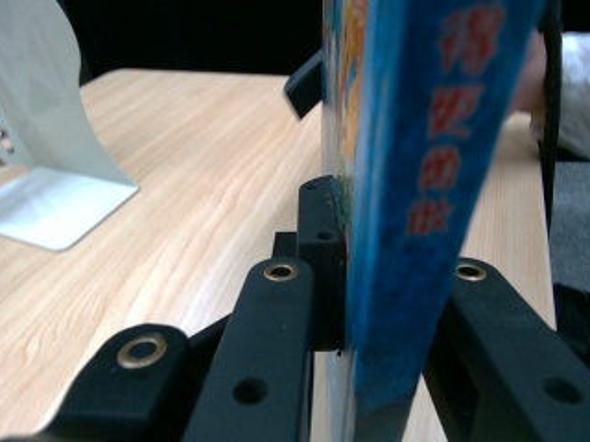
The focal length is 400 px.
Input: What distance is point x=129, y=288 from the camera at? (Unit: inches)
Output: 10.8 inches
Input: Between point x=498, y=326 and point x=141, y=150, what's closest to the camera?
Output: point x=498, y=326
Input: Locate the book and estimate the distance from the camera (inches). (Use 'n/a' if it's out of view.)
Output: x=410, y=166, 1.7 inches
